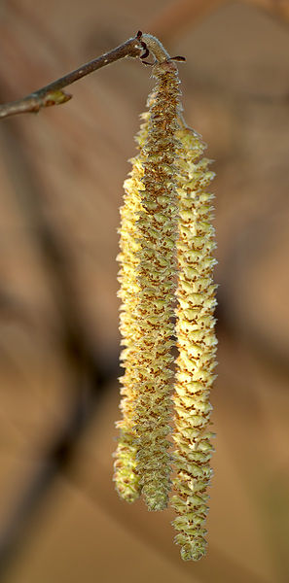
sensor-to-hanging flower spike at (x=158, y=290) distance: 0.124 m
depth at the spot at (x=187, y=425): 0.131 m
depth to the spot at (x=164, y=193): 0.123 m
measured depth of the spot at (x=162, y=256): 0.124 m
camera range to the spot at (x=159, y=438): 0.130 m
